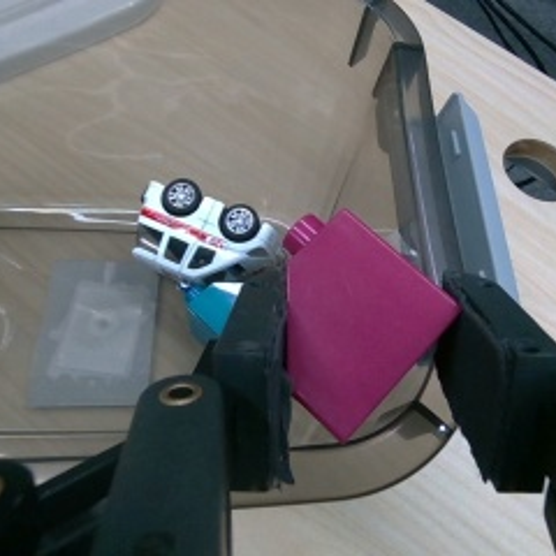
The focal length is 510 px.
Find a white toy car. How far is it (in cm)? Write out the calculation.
Pixel: (207, 242)
Endpoints: (186, 282), (221, 203)
Span in the image = √((221 - 186)² + (282 - 203)²) = 86 px
Physical span ≈ 3.7 cm
Depth = focal length × physical span / span in the image = 510 × 3.7 / 86 = 21.9 cm
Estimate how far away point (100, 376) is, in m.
0.223
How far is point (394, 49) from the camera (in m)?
0.158
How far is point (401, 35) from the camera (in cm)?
16.0
